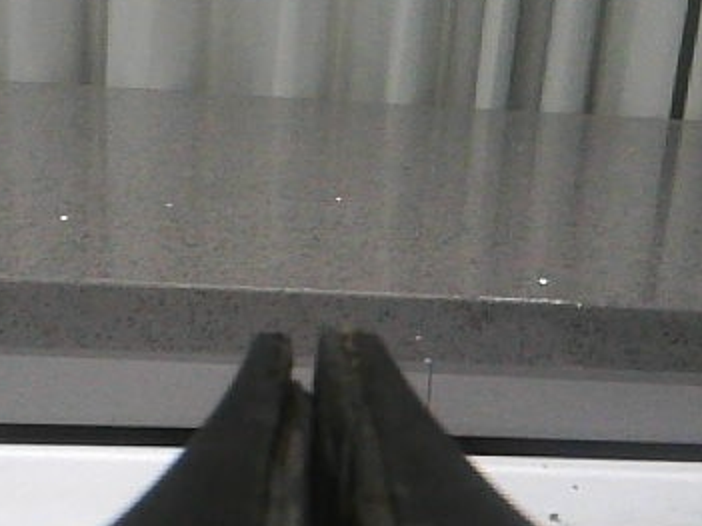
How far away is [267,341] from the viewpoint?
0.12 meters

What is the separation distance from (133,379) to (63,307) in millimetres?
57

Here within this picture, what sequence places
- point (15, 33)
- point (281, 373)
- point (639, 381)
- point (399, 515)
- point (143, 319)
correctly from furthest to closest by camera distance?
point (15, 33) > point (639, 381) > point (143, 319) > point (281, 373) > point (399, 515)

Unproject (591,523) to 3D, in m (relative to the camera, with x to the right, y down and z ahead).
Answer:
(0.123, 0.132, 0.523)

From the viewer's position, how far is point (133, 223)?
0.62m

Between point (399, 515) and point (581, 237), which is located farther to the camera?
point (581, 237)

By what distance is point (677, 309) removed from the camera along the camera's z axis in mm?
553

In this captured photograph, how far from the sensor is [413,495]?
3.27 inches

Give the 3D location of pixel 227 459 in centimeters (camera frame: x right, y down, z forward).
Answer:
(-1.1, 1.8, 9.0)

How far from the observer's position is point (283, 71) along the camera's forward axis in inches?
42.78

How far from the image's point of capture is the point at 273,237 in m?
0.62

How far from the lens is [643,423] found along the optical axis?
58.9 cm

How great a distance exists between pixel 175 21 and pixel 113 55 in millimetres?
80

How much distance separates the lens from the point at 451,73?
1053mm

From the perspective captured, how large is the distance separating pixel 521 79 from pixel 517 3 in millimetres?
88

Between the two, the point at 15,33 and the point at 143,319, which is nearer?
the point at 143,319

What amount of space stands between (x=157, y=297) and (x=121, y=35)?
60.9 centimetres

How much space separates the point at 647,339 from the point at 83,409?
31.7 cm

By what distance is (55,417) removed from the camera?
55.4cm

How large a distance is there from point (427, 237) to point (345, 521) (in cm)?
55.7

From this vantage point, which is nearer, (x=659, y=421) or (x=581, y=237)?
(x=659, y=421)

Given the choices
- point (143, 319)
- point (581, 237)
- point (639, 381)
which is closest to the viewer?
point (143, 319)

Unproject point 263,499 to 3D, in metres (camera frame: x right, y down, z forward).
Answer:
(-0.007, 0.019, 0.083)
